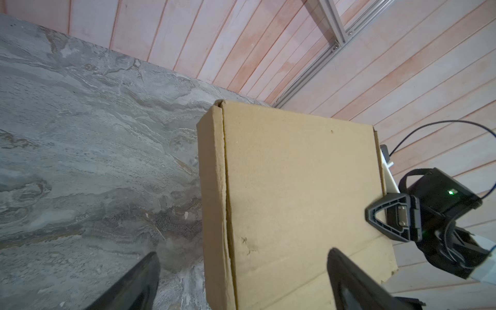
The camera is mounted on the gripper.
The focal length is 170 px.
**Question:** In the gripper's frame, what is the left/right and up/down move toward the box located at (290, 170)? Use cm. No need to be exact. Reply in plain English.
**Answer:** Shift 5 cm to the right and 0 cm up.

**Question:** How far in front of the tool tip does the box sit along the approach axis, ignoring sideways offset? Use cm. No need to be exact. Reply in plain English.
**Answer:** Still 9 cm.

